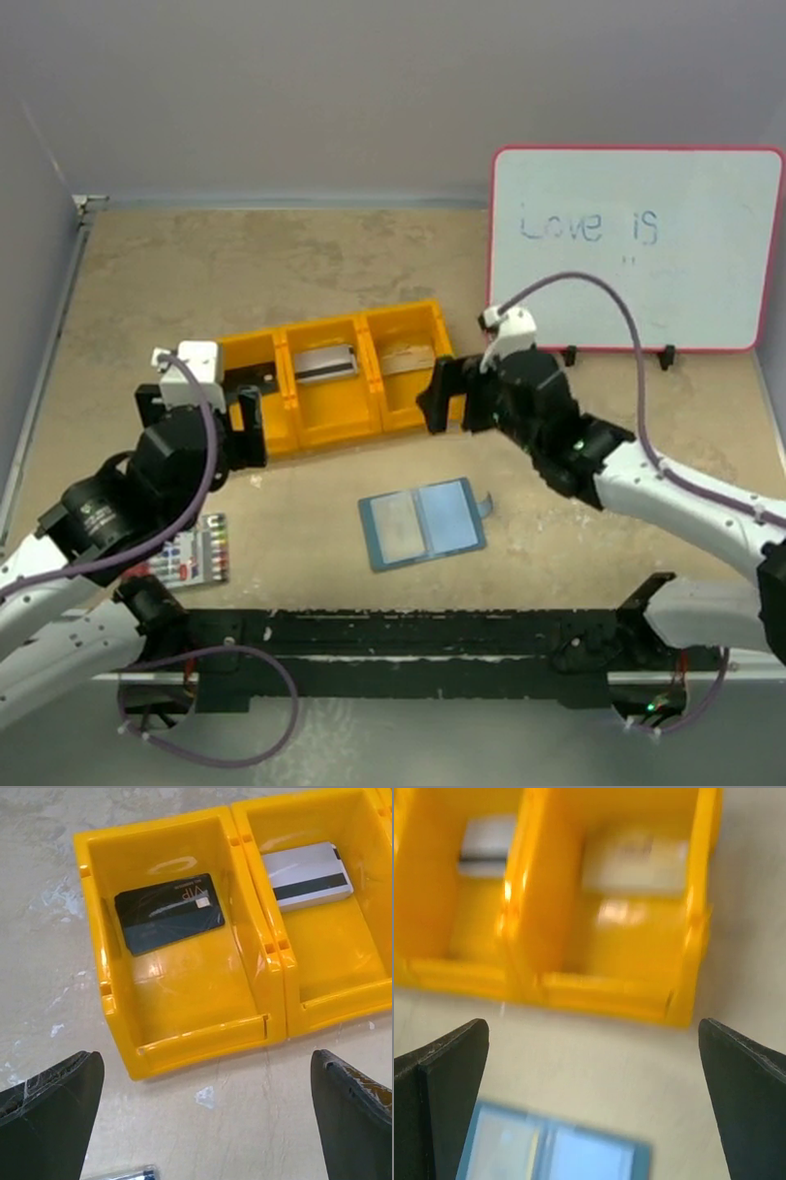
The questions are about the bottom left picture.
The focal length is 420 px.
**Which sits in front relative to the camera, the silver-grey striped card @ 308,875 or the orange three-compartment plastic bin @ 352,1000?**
orange three-compartment plastic bin

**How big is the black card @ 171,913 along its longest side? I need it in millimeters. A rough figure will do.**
87

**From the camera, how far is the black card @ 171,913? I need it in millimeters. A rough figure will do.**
367

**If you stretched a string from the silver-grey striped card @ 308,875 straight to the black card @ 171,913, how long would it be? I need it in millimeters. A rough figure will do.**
126

